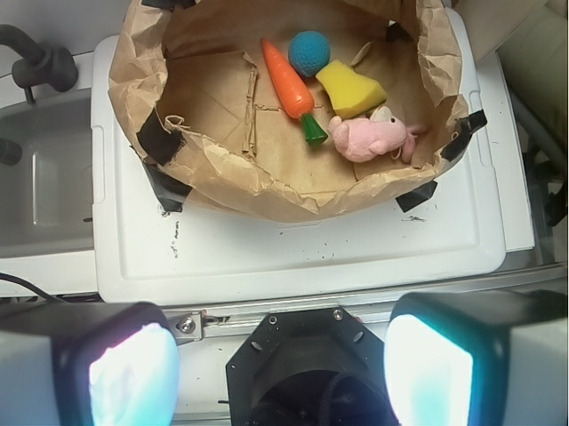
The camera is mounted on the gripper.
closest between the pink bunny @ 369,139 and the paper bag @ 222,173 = paper bag
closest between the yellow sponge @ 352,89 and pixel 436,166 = pixel 436,166
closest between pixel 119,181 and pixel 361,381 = pixel 361,381
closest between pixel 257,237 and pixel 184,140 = pixel 184,140
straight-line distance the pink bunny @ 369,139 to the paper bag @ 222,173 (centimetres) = 14.4
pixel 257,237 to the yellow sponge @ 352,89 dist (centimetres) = 15.8
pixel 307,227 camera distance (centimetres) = 27.4
